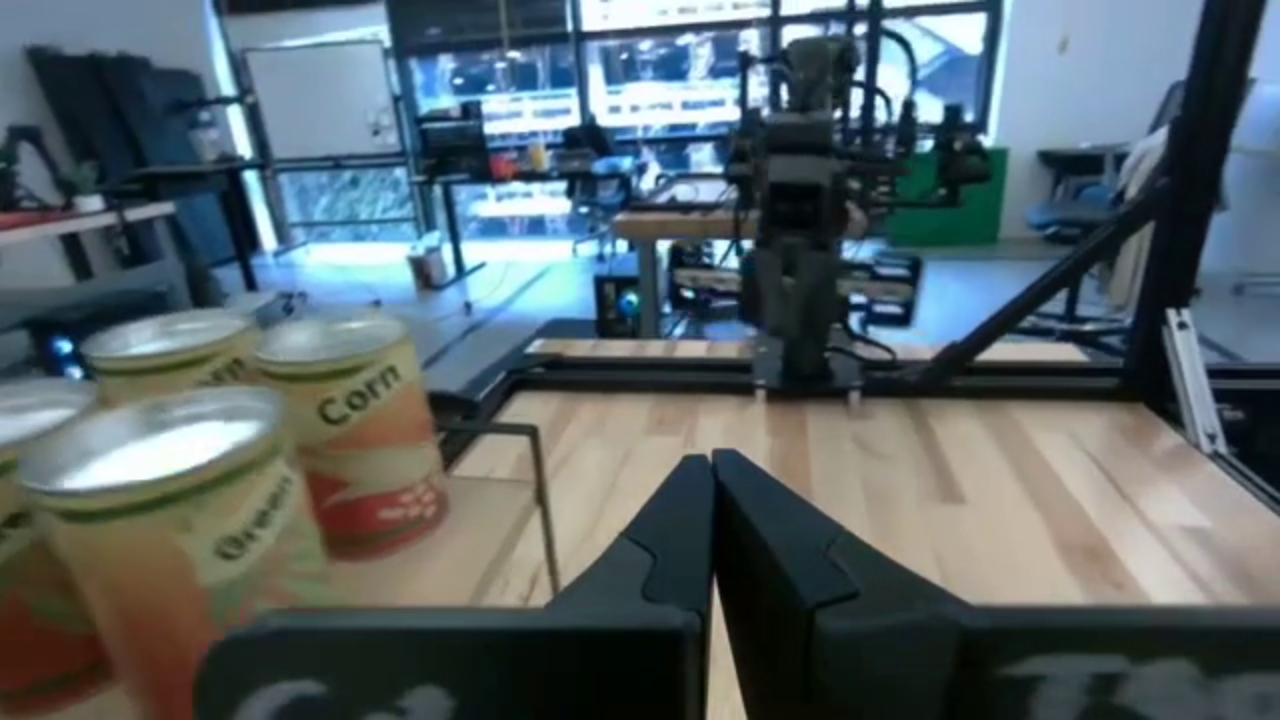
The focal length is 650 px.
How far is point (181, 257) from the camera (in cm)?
350.6
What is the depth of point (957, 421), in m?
0.69
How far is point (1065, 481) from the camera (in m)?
0.58
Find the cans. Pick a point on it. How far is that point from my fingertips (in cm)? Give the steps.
Where the fingertips would meet: pixel (706, 480), depth ≈ 11.0 cm
Cans: pixel (343, 433), depth ≈ 26.9 cm
Ahead = object depth - fingertip depth = 26.9 - 11.0 = 15.9 cm
Right of the fingertips ≈ -13.7 cm
Down from the fingertips ≈ 0.8 cm
Straight-line distance = sqrt(ahead^2 + right^2 + down^2) = sqrt(15.9^2 + (-13.7)^2 + 0.8^2) = 21.0 cm
